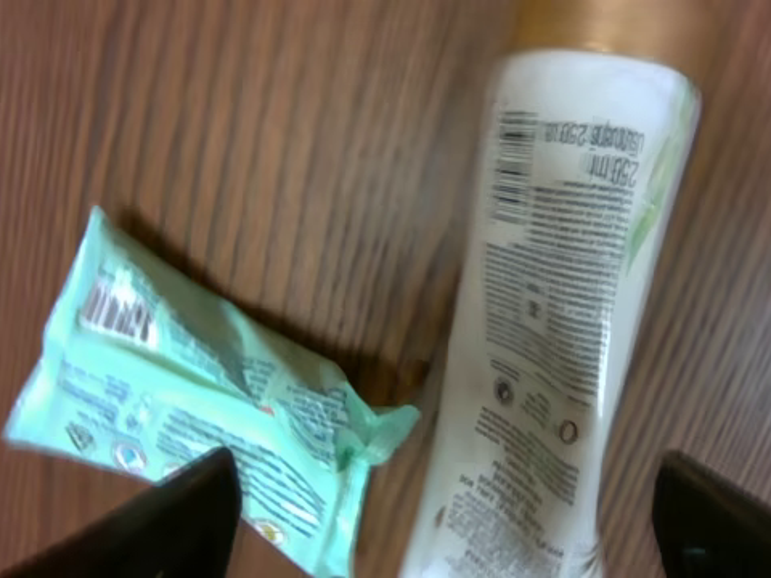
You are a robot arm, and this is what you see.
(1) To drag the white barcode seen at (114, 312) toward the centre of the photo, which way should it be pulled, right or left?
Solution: Right
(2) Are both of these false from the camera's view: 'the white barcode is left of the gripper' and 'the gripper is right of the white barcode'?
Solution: No
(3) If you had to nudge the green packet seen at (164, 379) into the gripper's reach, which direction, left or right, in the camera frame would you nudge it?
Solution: Right
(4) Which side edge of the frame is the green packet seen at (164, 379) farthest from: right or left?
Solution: Right
